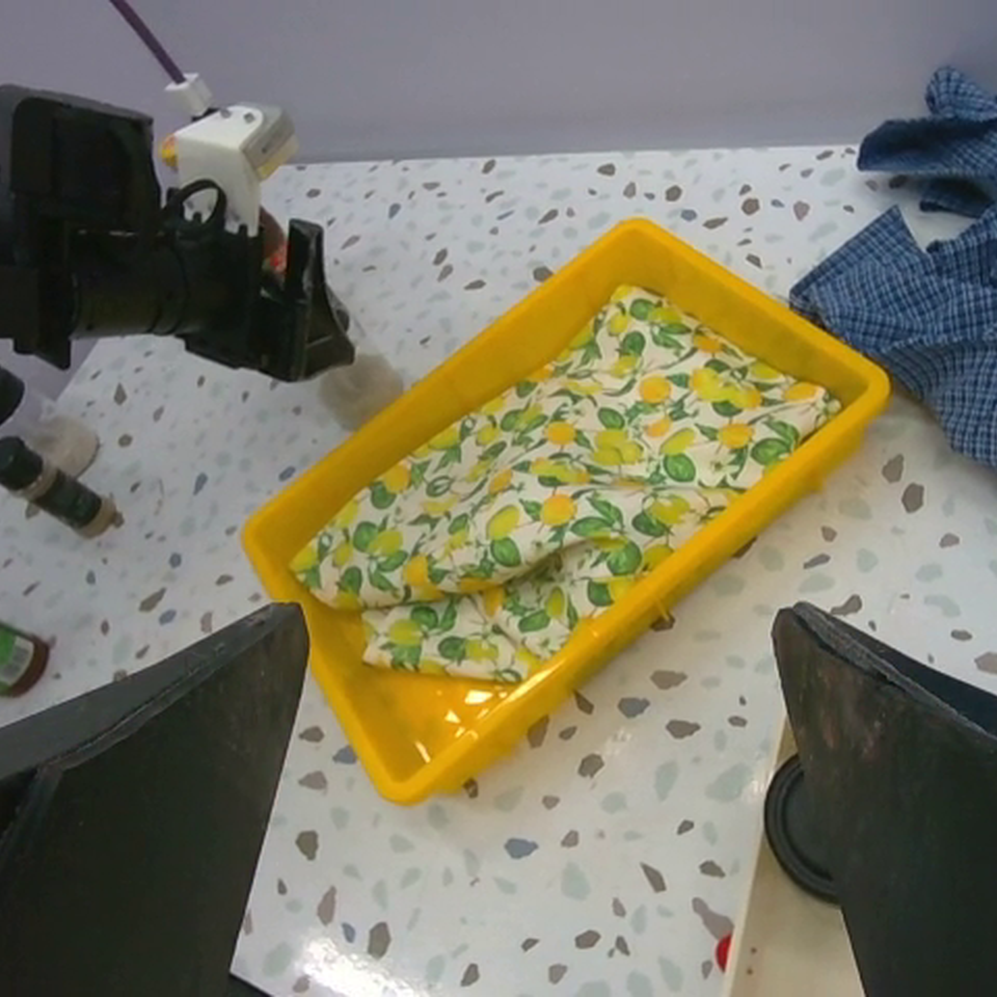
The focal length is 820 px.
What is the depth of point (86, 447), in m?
0.758
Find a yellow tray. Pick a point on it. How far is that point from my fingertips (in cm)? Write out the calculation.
Where the fingertips would meet: at (536, 609), depth: about 14.9 cm
Yellow tray: at (424, 732), depth: about 51.5 cm
Forward = object depth - fingertip depth = 51.5 - 14.9 = 36.6 cm
Right of the fingertips: about -7.4 cm
Down from the fingertips: about 12.1 cm
Distance = sqrt(forward^2 + right^2 + down^2) = sqrt(36.6^2 + (-7.4)^2 + 12.1^2) = 39.3 cm
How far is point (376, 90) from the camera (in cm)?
81.8
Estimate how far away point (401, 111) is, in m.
0.832
